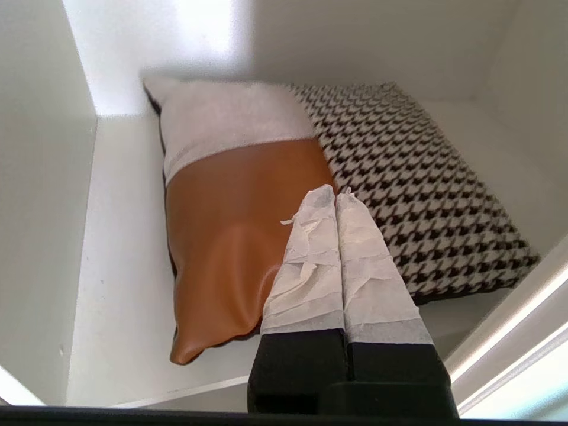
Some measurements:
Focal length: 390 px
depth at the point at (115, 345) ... 16.1 in.
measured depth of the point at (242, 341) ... 16.4 in.
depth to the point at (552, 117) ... 26.5 in.
